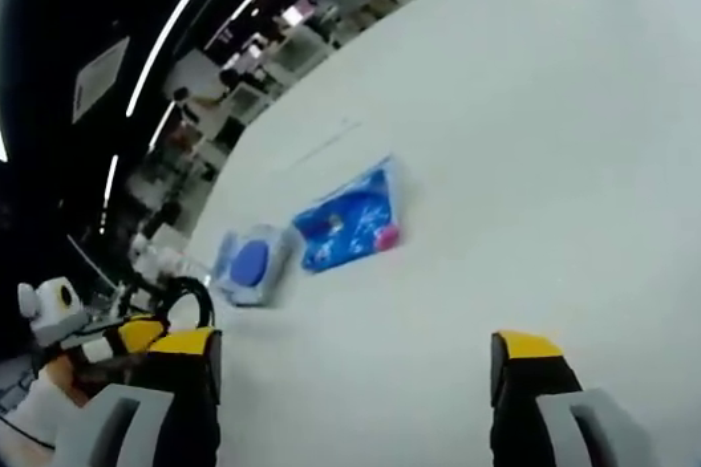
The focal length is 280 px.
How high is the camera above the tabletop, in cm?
18.4 centimetres.

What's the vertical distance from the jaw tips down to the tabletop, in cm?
7.7 centimetres.

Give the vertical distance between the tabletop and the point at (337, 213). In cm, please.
1.7 centimetres.

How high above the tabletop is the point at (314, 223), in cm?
2.4 centimetres.

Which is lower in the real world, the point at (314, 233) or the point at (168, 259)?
The point at (314, 233).

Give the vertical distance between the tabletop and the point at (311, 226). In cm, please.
2.4 centimetres.

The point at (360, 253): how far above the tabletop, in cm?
0.0 centimetres.

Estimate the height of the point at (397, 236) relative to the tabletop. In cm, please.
0.0 centimetres.

